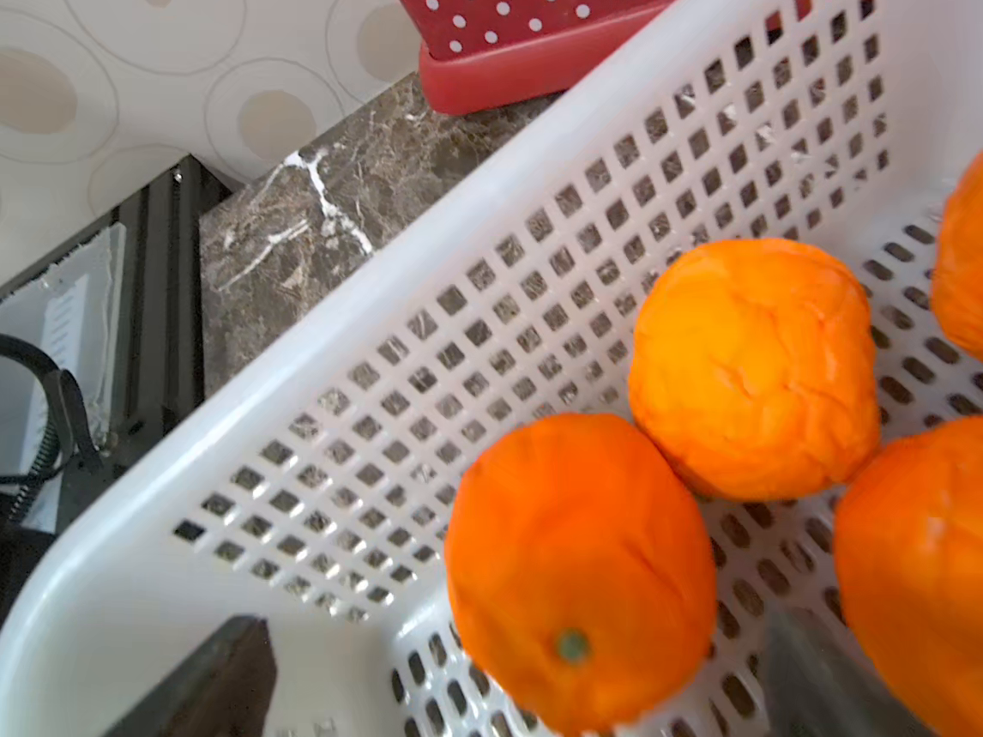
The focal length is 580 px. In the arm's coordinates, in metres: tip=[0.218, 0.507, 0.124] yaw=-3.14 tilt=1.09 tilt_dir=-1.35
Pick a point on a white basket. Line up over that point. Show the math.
White basket: pixel (315, 338)
Spot straight below the gripper: (574, 661)
Gap right in the image ≈ -0.055 m
Gap up in the image ≈ 0.065 m
Image right, in the arm's axes = (cos(yaw), sin(yaw)) = (cos(-3.14), sin(-3.14)) = (-1.000, -0.002)
Image up, in the arm's axes = (-sin(yaw), cos(yaw)) = (0.002, -1.000)
Move = gap right * image right + gap up * image up = -0.055 * (-1.000, -0.002) + 0.065 * (0.002, -1.000) = (0.055, -0.065) m
New position = tip + move = (0.218, 0.507) + (0.055, -0.065) = (0.273, 0.442) m
Length of the move = sqrt(0.055^2 + (-0.065)^2) = 0.085 m
Lined up before the move (within 0.02 m)? 0.085 >= 0.02, so no
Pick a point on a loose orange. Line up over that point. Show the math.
Loose orange: pixel (575, 571)
Spot straight below the gripper: (574, 661)
Gap right in the image ≈ 0.002 m
Gap up in the image ≈ 0.015 m
Image right, in the arm's axes = (cos(yaw), sin(yaw)) = (cos(-3.14), sin(-3.14)) = (-1.000, -0.002)
Image up, in the arm's axes = (-sin(yaw), cos(yaw)) = (0.002, -1.000)
Move = gap right * image right + gap up * image up = 0.002 * (-1.000, -0.002) + 0.015 * (0.002, -1.000) = (-0.002, -0.015) m
New position = tip + move = (0.218, 0.507) + (-0.002, -0.015) = (0.216, 0.492) m
Length of the move = sqrt((-0.002)^2 + (-0.015)^2) = 0.015 m
Lined up before the move (within 0.02 m)? 0.015 < 0.02, so yes
